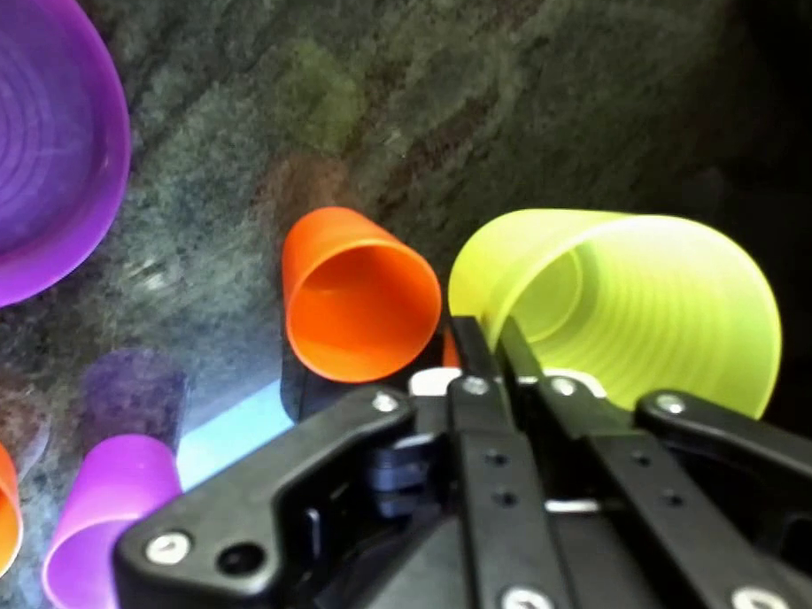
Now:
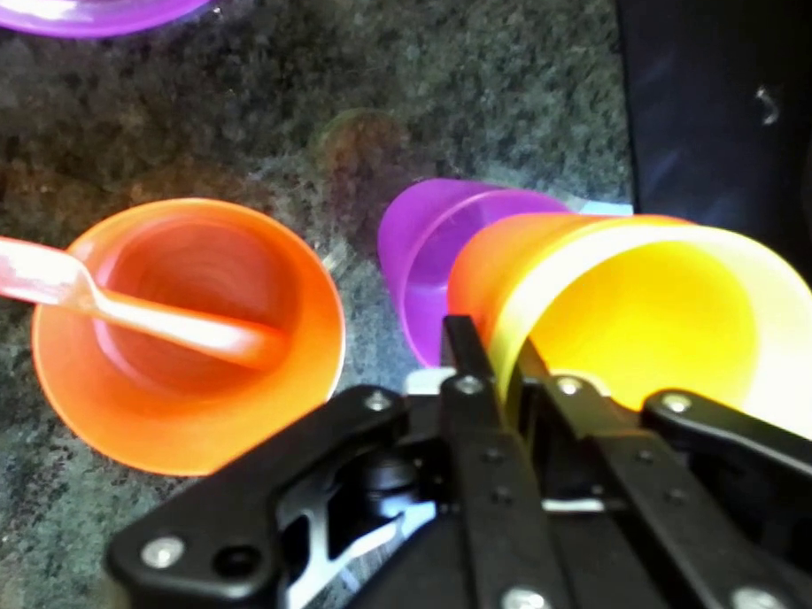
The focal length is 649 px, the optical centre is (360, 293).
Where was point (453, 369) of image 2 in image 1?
on the gripper
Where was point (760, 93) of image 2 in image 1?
hidden
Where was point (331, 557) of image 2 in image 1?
moved
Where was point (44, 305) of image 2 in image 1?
out of view
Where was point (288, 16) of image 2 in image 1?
[57, 310]
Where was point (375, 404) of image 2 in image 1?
on the gripper
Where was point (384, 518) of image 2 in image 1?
moved
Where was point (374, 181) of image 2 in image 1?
[94, 423]
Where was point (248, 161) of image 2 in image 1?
out of view
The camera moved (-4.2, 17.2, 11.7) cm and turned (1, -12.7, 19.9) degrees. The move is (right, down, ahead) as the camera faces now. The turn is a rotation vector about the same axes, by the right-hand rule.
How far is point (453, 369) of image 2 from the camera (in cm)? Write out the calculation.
Same point in image 1: it moves with the camera, so can't triangulate
Depth by eye ≈ 14.2 cm
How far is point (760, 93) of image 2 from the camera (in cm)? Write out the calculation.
Same point in image 1: hidden, so can't triangulate
Depth by eye ≈ 31.7 cm
